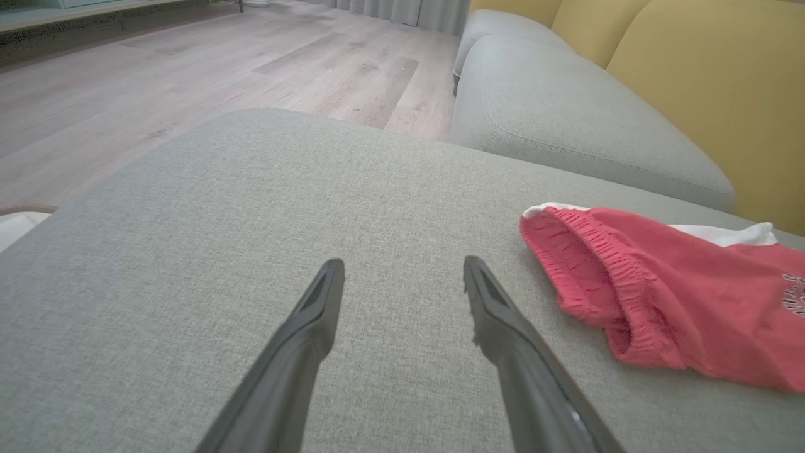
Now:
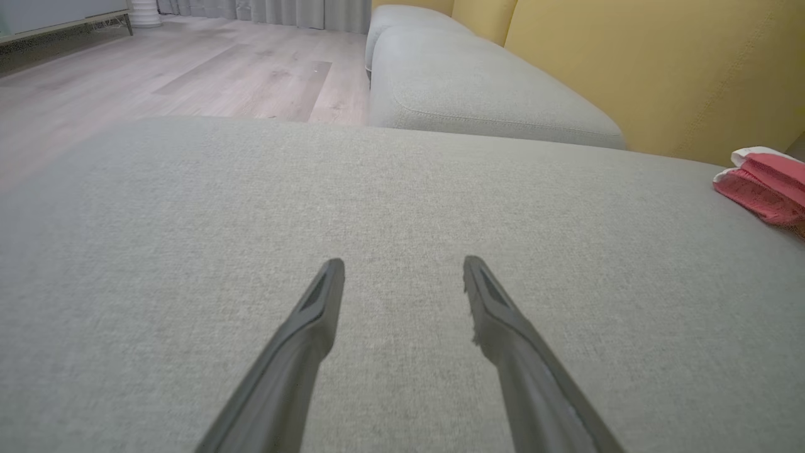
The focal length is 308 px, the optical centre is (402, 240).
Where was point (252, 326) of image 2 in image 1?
[354, 361]
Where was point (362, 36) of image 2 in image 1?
[454, 38]
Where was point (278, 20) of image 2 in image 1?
[374, 12]
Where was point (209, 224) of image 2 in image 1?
[318, 239]
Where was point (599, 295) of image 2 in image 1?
[714, 403]
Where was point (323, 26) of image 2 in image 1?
[416, 23]
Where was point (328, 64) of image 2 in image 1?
[416, 63]
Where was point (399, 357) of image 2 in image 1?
[497, 431]
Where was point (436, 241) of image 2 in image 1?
[540, 303]
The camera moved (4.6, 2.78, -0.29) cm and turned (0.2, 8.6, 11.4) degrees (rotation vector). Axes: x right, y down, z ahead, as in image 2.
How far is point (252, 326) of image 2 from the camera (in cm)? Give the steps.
Match in image 1: (354, 361)
Lens distortion: small
Without the rotation = (354, 361) rotated by (-0.2, -8.6, -11.4) degrees = (332, 378)
Disparity in x = 332 - 252 = 80 px
Pixels from centre = 332 - 402 = -70 px
Depth = (focal length * move right - pixels from centre * move ahead) / disparity = (308 * 4.6 - (-70) * (-0.29)) / 80 = (1416.8 - 20.3) / 80 = 1396.5 / 80 = 17.5 cm
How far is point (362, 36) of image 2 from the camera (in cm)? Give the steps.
Match in image 1: (454, 38)
Lens distortion: small
Without the rotation = (454, 38) rotated by (-0.2, -8.6, -11.4) degrees = (367, 39)
Disparity in x = 367 - 362 = 5 px, too small to triangulate
Estimated depth ~ 314.2 cm
